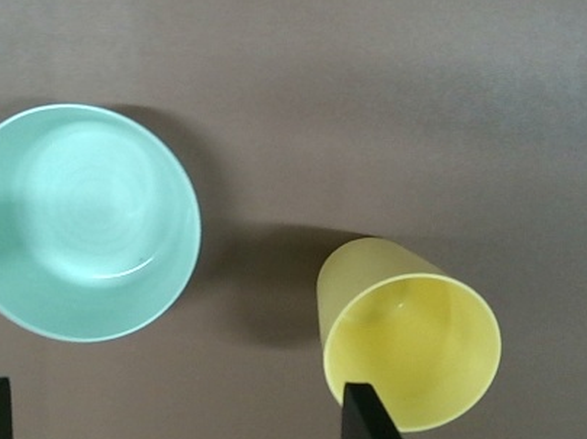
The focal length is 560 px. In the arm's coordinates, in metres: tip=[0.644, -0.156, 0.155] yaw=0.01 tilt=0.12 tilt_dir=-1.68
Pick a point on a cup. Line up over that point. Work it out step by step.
Cup: pixel (406, 331)
Going straight down, the gripper lands at: (198, 251)
Error right in the picture ≈ 0.113 m
Error up in the picture ≈ -0.042 m
Picture right, in the arm's axes = (cos(yaw), sin(yaw)) = (cos(0.01), sin(0.01)) = (1.000, 0.010)
Picture up, in the arm's axes = (-sin(yaw), cos(yaw)) = (-0.010, 1.000)
Move = error right × picture right + error up × picture up = 0.113 × (1.000, 0.010) + (-0.042) × (-0.010, 1.000) = (0.113, -0.041) m
Target = tip + move = (0.644, -0.156) + (0.113, -0.041) = (0.757, -0.197) m
Distance to move = √(0.113² + (-0.041)²) = 0.120 m
Already lined up (within 0.02 m)? 0.120 ≥ 0.02, so no
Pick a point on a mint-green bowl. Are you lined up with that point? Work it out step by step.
Mint-green bowl: pixel (74, 207)
Going straight down, the gripper lands at: (198, 251)
Error right in the picture ≈ -0.069 m
Error up in the picture ≈ 0.027 m
Picture right, in the arm's axes = (cos(yaw), sin(yaw)) = (cos(0.01), sin(0.01)) = (1.000, 0.010)
Picture up, in the arm's axes = (-sin(yaw), cos(yaw)) = (-0.010, 1.000)
Move = error right × picture right + error up × picture up = -0.069 × (1.000, 0.010) + 0.027 × (-0.010, 1.000) = (-0.069, 0.026) m
Target = tip + move = (0.644, -0.156) + (-0.069, 0.026) = (0.575, -0.130) m
Distance to move = √((-0.069)² + 0.026²) = 0.074 m
Lined up (within 0.02 m)? 0.074 ≥ 0.02, so no
